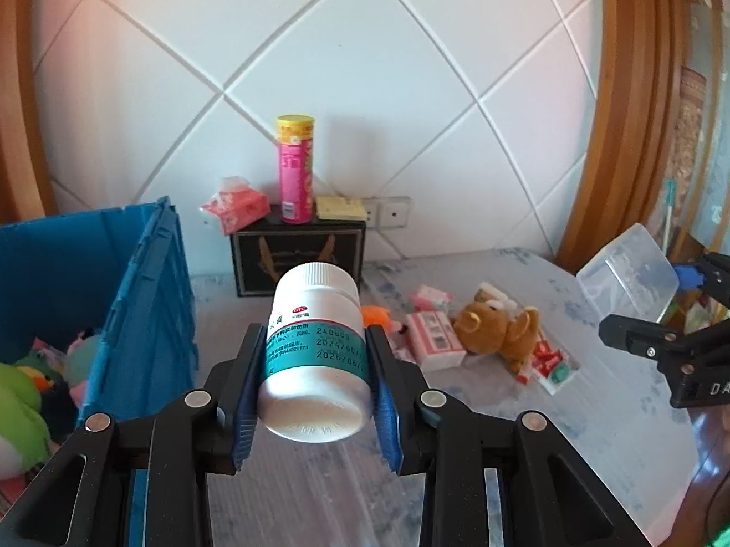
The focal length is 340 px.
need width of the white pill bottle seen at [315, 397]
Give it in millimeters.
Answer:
30 millimeters.
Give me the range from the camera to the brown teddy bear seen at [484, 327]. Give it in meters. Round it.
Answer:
0.55 meters.
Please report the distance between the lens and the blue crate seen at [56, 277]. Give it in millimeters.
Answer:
491 millimeters.
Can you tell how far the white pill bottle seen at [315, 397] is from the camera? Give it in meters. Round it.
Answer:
0.08 meters.
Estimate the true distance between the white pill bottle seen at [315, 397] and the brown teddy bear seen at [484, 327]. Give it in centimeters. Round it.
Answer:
57 centimeters.
